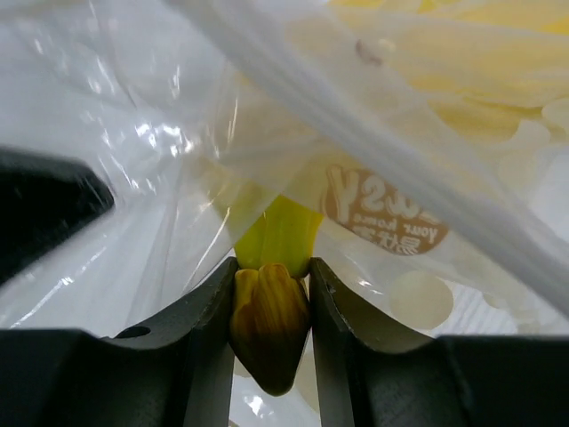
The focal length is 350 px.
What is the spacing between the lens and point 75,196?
0.083m

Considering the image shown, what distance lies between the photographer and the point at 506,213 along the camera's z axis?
18.3 cm

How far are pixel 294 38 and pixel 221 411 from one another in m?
0.209

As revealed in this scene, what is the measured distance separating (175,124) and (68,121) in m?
0.082

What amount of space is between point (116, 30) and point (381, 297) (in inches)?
10.06

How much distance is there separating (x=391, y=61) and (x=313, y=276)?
6.00 inches

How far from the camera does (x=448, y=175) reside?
187 millimetres

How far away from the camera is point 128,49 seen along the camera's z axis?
0.811 ft

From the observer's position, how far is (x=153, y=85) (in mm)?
245

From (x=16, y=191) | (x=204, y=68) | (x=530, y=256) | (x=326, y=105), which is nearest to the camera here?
(x=16, y=191)

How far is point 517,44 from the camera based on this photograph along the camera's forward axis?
19.4cm

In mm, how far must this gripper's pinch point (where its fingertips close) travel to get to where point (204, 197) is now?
89

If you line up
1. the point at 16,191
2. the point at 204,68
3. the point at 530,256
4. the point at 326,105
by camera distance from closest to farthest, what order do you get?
the point at 16,191, the point at 530,256, the point at 326,105, the point at 204,68

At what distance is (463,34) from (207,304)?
0.210m

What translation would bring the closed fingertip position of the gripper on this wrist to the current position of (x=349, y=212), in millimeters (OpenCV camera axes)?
(38, -22, 32)

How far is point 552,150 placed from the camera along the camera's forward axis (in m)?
0.187

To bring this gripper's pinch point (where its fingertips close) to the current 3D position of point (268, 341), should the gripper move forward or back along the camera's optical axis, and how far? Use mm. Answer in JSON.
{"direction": "back", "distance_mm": 41}

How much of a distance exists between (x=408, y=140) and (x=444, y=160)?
2.3 cm

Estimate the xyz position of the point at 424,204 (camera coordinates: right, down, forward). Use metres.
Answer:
(0.073, -0.006, 0.182)

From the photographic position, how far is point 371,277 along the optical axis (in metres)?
0.199

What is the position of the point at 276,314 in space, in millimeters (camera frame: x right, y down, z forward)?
(-2, 31, 110)

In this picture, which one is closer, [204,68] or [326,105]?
[326,105]

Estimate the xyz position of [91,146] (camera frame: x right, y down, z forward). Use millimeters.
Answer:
(-136, -49, 243)

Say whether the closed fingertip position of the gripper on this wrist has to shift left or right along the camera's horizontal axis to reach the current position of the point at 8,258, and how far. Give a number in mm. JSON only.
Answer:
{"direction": "left", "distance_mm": 58}

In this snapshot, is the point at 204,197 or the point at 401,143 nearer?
the point at 401,143

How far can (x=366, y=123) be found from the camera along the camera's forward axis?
0.201 meters
